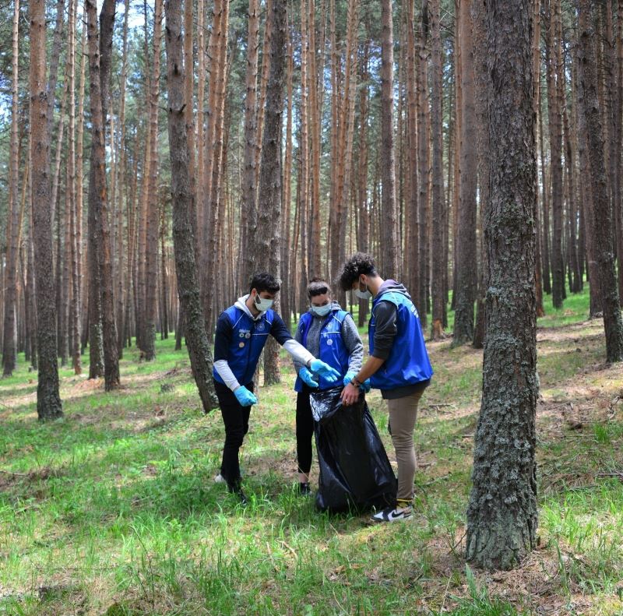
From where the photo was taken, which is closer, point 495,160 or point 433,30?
point 495,160

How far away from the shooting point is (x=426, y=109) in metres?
15.9

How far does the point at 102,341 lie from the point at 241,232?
9858 millimetres

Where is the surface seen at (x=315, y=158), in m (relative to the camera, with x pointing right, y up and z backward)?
(0.11, 4.51, -17.30)

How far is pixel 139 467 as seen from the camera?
20.6 ft

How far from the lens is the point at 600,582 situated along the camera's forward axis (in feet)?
9.55

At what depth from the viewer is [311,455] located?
5.14 meters

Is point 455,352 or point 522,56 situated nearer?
point 522,56

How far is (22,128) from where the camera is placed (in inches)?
915

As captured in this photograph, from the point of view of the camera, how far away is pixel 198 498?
5004 mm

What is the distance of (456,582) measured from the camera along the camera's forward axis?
124 inches

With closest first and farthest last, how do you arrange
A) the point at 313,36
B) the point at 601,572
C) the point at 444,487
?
the point at 601,572 → the point at 444,487 → the point at 313,36

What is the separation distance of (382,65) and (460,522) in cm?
1022

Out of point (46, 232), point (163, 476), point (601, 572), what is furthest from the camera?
point (46, 232)

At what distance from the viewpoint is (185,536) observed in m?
4.20

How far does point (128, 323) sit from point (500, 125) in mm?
27692

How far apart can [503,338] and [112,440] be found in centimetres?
627

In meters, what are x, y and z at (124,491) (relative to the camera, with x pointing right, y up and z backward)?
(-1.79, -1.75, -5.50)

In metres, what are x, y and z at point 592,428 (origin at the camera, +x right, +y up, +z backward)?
(2.68, -1.15, -5.47)

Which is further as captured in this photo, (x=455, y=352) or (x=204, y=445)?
(x=455, y=352)

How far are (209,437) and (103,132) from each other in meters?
8.44

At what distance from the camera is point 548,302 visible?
20859 millimetres

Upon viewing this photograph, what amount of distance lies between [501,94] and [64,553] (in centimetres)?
419
